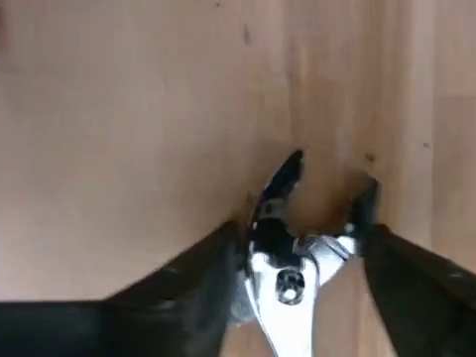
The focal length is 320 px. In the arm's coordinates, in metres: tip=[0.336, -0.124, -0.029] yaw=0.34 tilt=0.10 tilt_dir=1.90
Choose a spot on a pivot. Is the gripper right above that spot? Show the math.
Pivot: pixel (293, 283)
Going straight down, the gripper lands at: (305, 237)
Gap right in the picture ≈ -0.005 m
Gap up in the picture ≈ -0.010 m
Picture right, in the arm's axes = (cos(yaw), sin(yaw)) = (cos(0.34), sin(0.34)) = (0.943, 0.333)
Picture up, in the arm's axes = (-sin(yaw), cos(yaw)) = (-0.333, 0.943)
Move = gap right × picture right + gap up × picture up = -0.005 × (0.943, 0.333) + (-0.010) × (-0.333, 0.943) = (-0.001, -0.011) m
Target = tip + move = (0.336, -0.124) + (-0.001, -0.011) = (0.335, -0.135) m
Length of the move = √((-0.001)² + (-0.011)²) = 0.011 m
Lined up (within 0.02 m)? 0.011 < 0.02, so yes
